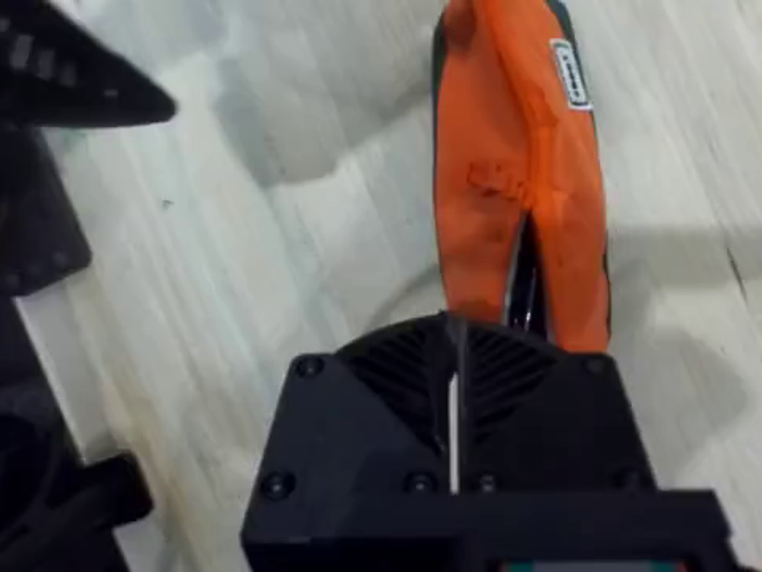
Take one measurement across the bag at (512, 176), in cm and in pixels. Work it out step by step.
Real size: about 8.9 cm
Edge pixels: (434, 179), (601, 173)
Size in the image = sqrt((601 - 434)^2 + (179 - 173)^2) = 167 px
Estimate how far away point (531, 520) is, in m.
0.102
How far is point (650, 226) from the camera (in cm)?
33.8
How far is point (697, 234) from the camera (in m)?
0.334
